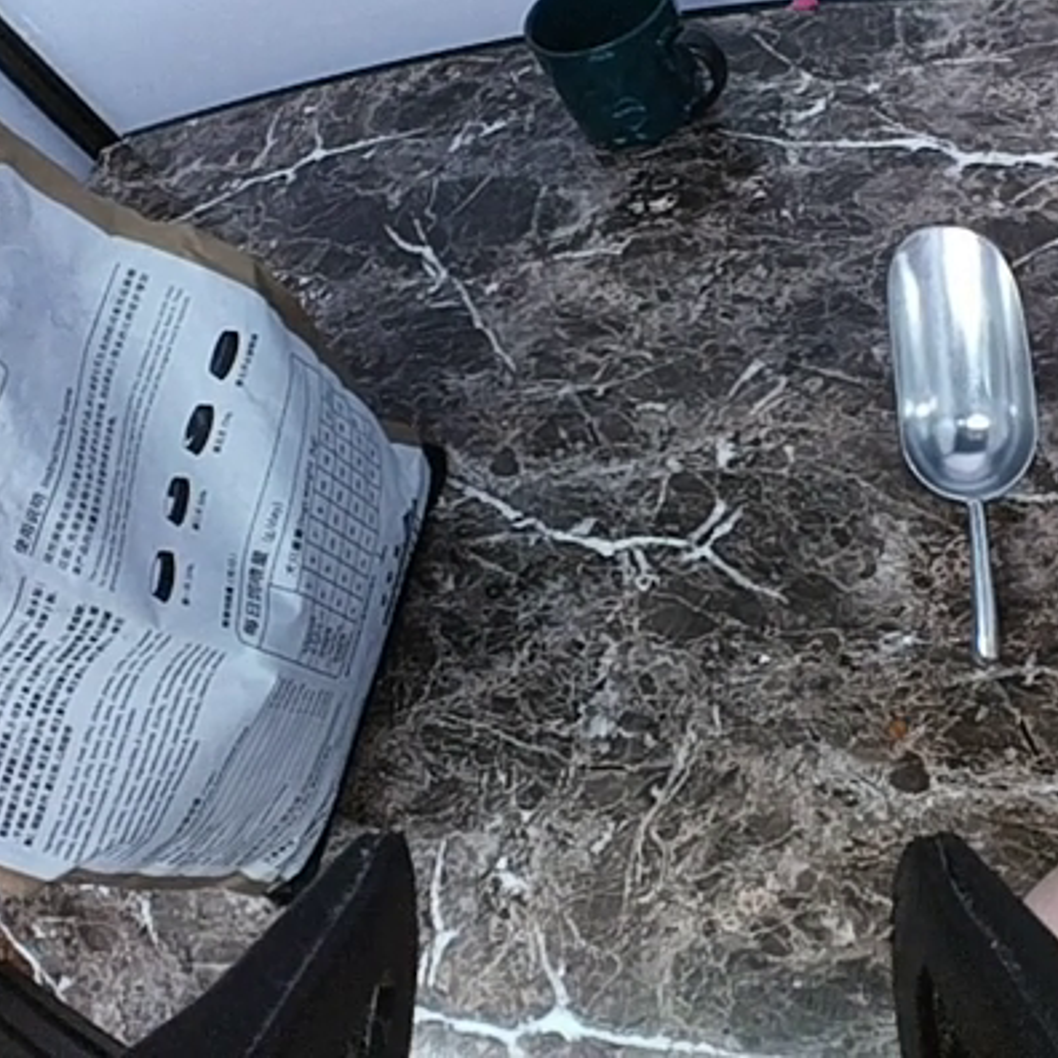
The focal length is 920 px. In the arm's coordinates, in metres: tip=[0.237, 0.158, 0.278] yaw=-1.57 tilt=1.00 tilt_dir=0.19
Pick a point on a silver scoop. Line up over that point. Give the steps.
Silver scoop: pixel (957, 324)
Going straight down, the gripper lands at: (862, 885)
Gap right in the picture ≈ 0.064 m
Gap up in the picture ≈ 0.208 m
Picture right, in the arm's axes = (cos(yaw), sin(yaw)) = (cos(-1.57), sin(-1.57)) = (0.001, -1.000)
Picture up, in the arm's axes = (-sin(yaw), cos(yaw)) = (1.000, 0.001)
Move = gap right · picture right + gap up · picture up = 0.064 · (0.001, -1.000) + 0.208 · (1.000, 0.001) = (0.208, -0.064) m
Goal = tip + move = (0.237, 0.158) + (0.208, -0.064) = (0.445, 0.094) m
Distance to move = √(0.208² + (-0.064)²) = 0.218 m
Already lined up (within 0.02 m)? 0.218 ≥ 0.02, so no
